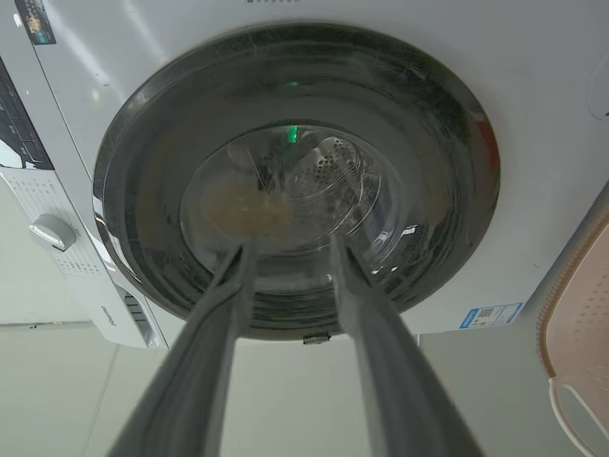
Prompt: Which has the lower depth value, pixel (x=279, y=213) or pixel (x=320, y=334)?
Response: pixel (x=279, y=213)

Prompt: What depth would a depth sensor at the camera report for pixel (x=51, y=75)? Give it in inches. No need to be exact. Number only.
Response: 12

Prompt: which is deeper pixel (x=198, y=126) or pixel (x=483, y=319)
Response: pixel (x=483, y=319)

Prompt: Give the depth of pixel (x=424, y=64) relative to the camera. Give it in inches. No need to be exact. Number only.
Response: 12

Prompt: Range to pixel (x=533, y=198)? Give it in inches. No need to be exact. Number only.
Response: 19

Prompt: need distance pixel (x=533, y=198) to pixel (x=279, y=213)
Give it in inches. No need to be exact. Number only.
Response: 15

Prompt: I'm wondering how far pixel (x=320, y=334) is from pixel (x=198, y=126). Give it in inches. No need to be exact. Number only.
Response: 16

